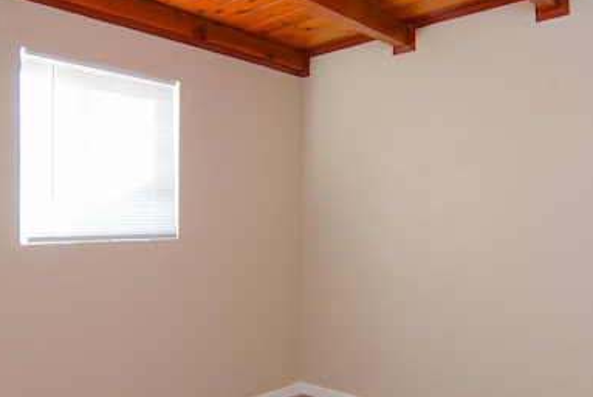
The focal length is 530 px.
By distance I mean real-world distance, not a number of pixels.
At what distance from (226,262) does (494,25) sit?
2269 mm

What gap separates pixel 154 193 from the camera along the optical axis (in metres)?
3.29

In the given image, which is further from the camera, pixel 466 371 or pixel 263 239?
pixel 263 239

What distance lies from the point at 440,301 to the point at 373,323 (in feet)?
1.85

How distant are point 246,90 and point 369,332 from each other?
1926 mm

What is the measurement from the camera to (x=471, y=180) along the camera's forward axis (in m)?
3.22

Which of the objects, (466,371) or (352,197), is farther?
(352,197)

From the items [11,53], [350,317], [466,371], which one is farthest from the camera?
[350,317]

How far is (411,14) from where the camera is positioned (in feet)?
11.2

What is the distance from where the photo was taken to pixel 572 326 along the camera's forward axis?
2812 millimetres

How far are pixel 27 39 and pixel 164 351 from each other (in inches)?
74.8

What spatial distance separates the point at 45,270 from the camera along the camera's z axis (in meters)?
2.76

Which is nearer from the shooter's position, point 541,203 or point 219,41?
point 541,203

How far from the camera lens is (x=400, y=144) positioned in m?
3.58

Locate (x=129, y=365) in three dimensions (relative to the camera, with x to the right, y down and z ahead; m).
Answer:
(-0.97, 0.97, 3.09)

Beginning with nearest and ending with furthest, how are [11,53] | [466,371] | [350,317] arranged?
1. [11,53]
2. [466,371]
3. [350,317]

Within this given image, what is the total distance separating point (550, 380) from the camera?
288cm

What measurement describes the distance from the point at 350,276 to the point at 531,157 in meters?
1.51

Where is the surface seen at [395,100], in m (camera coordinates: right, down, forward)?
(0.68, -0.67, 3.62)

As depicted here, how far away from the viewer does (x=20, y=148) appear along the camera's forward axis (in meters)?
2.68

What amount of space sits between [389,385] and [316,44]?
2507 mm

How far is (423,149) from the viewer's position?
3.46m

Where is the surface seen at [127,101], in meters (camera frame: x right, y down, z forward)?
(-1.00, -0.57, 3.18)
